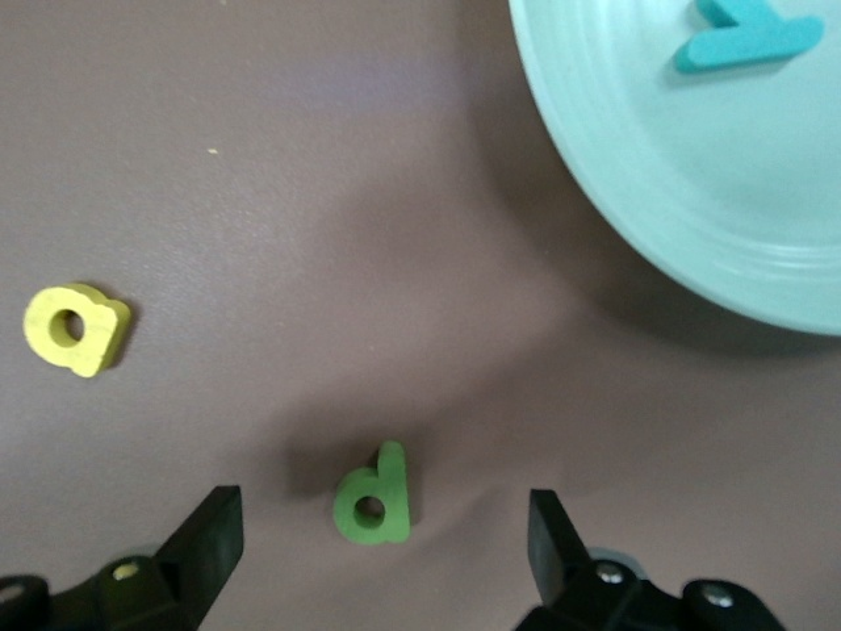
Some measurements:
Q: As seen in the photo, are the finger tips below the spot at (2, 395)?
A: yes
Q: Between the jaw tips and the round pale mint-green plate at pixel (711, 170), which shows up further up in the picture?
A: the round pale mint-green plate at pixel (711, 170)
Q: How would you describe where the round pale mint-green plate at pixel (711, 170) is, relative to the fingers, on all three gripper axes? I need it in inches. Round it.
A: 4 inches right, 4 inches up, 0 inches back
